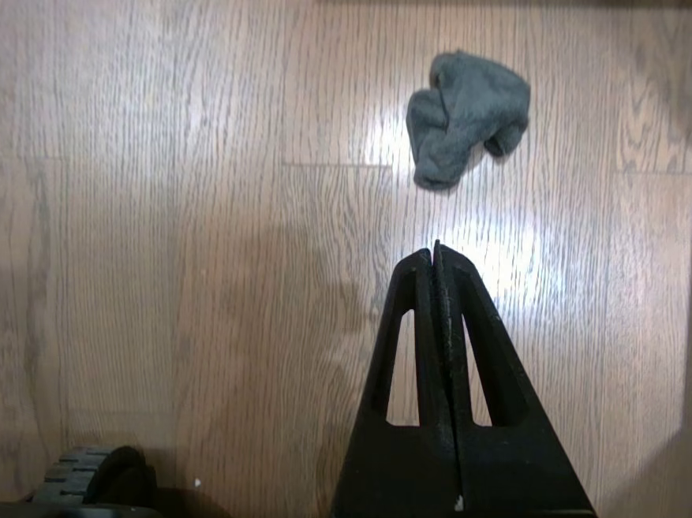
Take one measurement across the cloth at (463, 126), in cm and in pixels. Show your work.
Real span ≈ 12.9 cm
Endpoints: (409, 99), (513, 151)
Span in pixels = sqrt((513 - 409)^2 + (151 - 99)^2) = 116 px
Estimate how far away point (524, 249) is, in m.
0.583
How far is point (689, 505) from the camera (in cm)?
59.0
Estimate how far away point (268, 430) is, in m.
0.594
